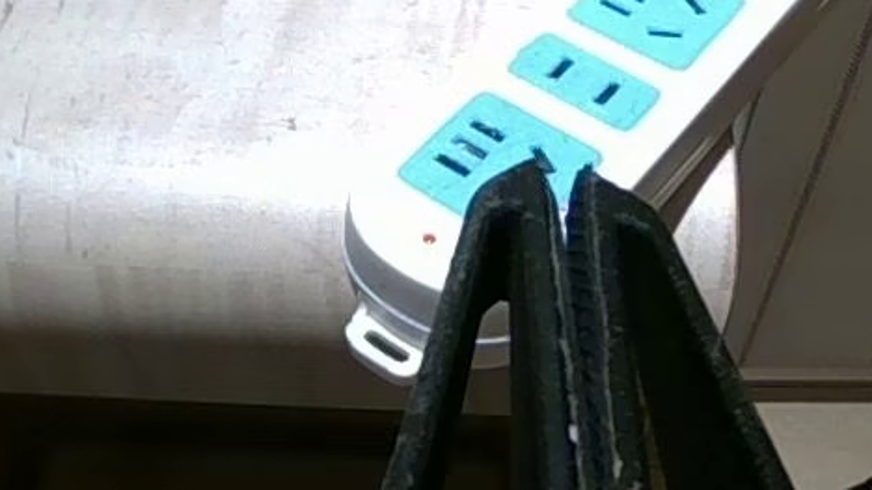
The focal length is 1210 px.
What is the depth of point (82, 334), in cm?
30.7
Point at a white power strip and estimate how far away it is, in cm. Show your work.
Position in the image: (602, 86)
Endpoints: (507, 23), (661, 200)
Size in the image = √((661 − 507)² + (200 − 23)²) = 235 px
Real size ≈ 5.6 cm
Depth = focal length × real size / size in the image = 1210 × 5.6 / 235 = 28.8 cm
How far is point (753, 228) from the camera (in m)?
0.928
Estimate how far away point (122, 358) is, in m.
0.315
